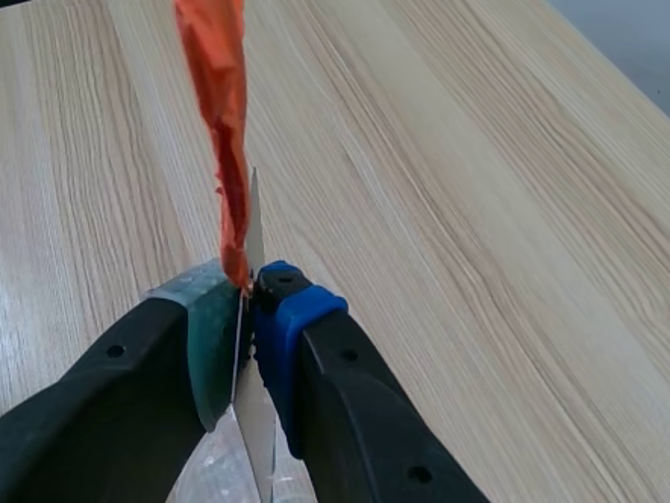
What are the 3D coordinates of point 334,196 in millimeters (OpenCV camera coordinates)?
(-1, -42, 454)

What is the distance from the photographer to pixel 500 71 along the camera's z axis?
53.3 cm

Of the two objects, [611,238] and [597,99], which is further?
[597,99]

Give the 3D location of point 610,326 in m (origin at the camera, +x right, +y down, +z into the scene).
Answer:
(0.179, 0.049, 0.393)

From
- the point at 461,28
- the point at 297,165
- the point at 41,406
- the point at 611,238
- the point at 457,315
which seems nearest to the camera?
the point at 41,406

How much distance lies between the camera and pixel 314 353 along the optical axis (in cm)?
9.1

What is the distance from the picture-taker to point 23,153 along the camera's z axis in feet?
1.577

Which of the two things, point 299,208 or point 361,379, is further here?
point 299,208

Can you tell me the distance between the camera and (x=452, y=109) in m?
0.506

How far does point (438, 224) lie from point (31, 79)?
15.38 inches

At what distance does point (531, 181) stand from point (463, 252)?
0.089m

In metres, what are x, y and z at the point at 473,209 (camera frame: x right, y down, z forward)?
(0.102, -0.031, 0.447)

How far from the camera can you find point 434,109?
50.7cm

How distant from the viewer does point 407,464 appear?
6.8cm

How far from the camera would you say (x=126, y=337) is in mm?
89

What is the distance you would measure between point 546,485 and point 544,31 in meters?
0.415

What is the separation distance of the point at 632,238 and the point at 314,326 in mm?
398

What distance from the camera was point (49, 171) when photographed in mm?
469

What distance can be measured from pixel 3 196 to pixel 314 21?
321 millimetres

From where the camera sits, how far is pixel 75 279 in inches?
16.25

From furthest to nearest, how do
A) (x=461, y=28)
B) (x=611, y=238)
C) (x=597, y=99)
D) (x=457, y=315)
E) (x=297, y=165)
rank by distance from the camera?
(x=461, y=28) → (x=597, y=99) → (x=297, y=165) → (x=611, y=238) → (x=457, y=315)

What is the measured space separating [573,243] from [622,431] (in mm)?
136

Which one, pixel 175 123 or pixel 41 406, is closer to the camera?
pixel 41 406
